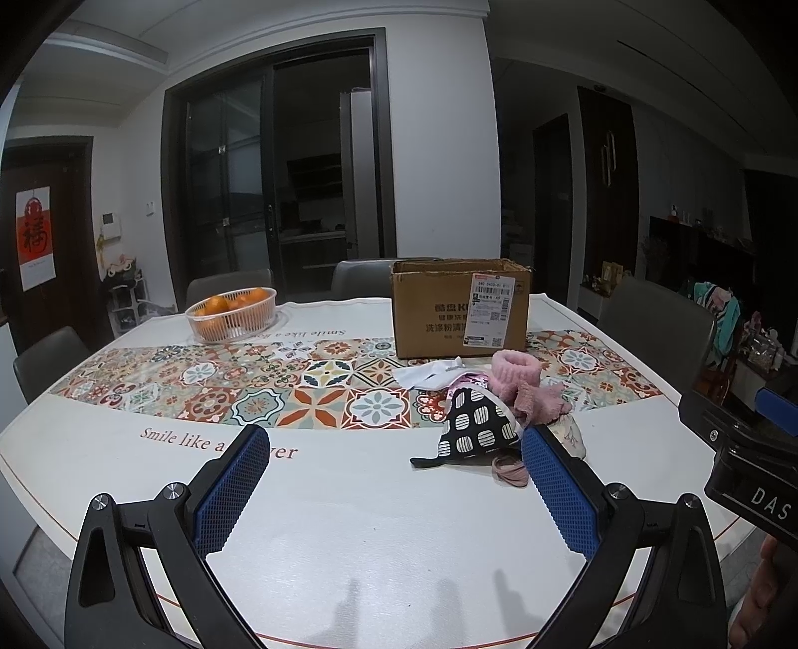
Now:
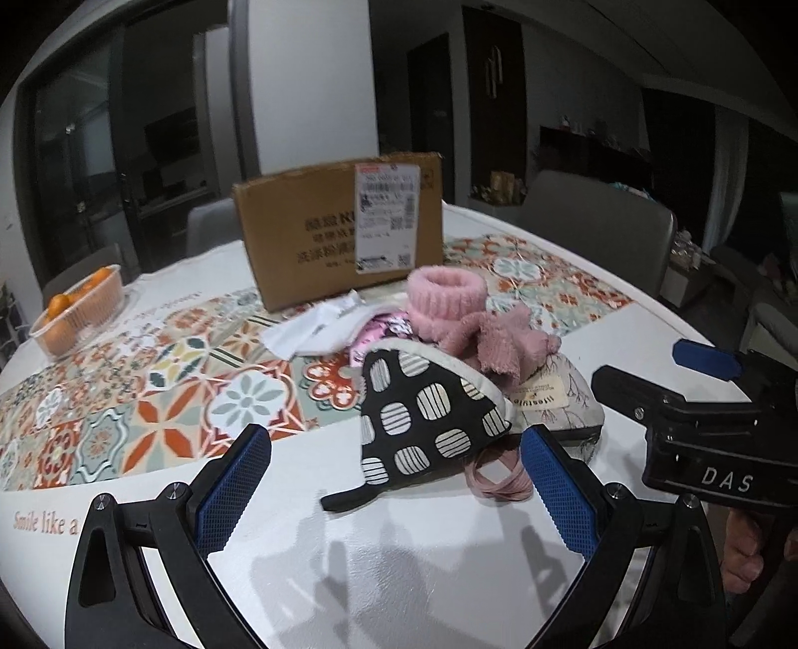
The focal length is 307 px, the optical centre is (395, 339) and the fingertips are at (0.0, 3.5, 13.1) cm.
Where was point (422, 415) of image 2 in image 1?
[475, 421]
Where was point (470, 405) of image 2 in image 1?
[497, 419]
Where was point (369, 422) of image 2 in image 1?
[448, 423]
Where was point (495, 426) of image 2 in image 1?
[507, 432]
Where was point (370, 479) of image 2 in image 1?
[441, 453]
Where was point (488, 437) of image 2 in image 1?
[503, 439]
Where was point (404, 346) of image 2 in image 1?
[475, 387]
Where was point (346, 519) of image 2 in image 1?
[422, 473]
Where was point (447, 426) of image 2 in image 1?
[485, 428]
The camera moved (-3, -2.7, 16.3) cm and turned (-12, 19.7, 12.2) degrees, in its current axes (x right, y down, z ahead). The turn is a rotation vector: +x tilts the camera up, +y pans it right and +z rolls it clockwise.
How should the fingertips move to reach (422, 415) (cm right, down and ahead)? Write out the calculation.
Same point in image 1: (475, 421)
Lens distortion: small
Corrected for the turn = (475, 421) rotated by (12, -19.7, -12.2) degrees = (375, 347)
Shift in y = 347 - 415 = -68 px
Pixels from centre = 347 - 339 = 8 px
Depth = (focal length * move down - pixels from centre * move ahead) / shift = (307 * (-2.7) - 8 * 16.3) / (-68) = (-828.9 - 130.4) / (-68) = -959.3 / (-68) = 14.1 cm
Right of the camera = (x - centre x) * depth / focal length = (422 - 395) * 14.1 / 307 = 1.2 cm
Down from the camera = (y - centre y) * depth / focal length = (415 - 339) * 14.1 / 307 = 3.5 cm
From the fingertips = (right, down, depth) - fingertips = (1.2, 3.5, 14.1) - (0.0, 3.5, 13.1) = (1.2, 0.0, 1.0) cm
Between the fingers? maybe
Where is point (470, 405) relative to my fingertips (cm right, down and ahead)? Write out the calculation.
Same point in image 1: (497, 419)
Lens distortion: too large to triangulate
Depth: about 13.7 cm
Right of the camera = (x - centre x) * depth / focal length = (470 - 395) * 13.7 / 307 = 3.3 cm
Down from the camera = (y - centre y) * depth / focal length = (405 - 339) * 13.7 / 307 = 2.9 cm
From the fingertips = (right, down, depth) - fingertips = (3.3, 2.9, 13.7) - (0.0, 3.5, 13.1) = (3.3, -0.6, 0.6) cm
Between the fingers? maybe
